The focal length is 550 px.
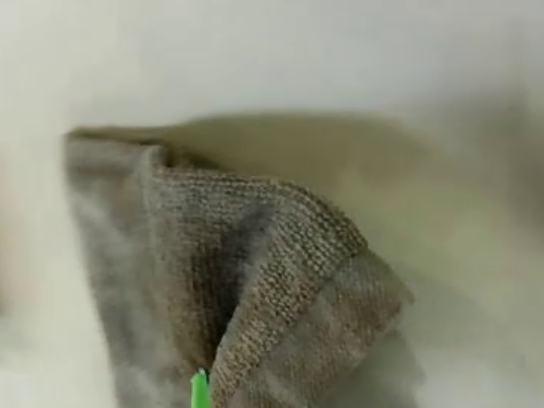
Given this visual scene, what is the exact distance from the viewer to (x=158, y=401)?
0.193m

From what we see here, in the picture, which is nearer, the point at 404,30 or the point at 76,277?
the point at 404,30

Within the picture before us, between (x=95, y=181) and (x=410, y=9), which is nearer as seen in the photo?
(x=410, y=9)

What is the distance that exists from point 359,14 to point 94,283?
13.0 centimetres

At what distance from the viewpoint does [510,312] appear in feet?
0.543

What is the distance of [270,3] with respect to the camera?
0.513 feet

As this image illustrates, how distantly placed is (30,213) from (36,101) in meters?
0.050

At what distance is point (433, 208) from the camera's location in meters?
0.163

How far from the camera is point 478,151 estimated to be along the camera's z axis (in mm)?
153

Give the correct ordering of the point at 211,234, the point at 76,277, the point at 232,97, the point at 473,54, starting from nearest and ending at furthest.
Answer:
the point at 211,234
the point at 473,54
the point at 232,97
the point at 76,277

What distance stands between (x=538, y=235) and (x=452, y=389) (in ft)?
0.211

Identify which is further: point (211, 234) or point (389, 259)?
point (389, 259)

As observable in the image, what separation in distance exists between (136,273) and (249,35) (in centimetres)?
8.7

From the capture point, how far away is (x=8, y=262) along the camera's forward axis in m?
0.230

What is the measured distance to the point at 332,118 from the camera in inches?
6.43

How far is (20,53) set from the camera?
7.40 inches

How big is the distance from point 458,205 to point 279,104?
0.204 feet

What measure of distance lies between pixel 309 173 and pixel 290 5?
52 millimetres

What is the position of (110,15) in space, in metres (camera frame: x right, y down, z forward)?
(-0.053, -0.064, 0.173)

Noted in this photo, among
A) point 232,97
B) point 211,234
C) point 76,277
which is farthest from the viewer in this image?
point 76,277

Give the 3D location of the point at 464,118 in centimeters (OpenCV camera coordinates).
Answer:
(5.6, -2.5, 15.1)

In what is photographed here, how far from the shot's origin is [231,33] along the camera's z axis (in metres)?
0.163

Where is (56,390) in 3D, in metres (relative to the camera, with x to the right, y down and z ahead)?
(-0.109, 0.095, 0.254)
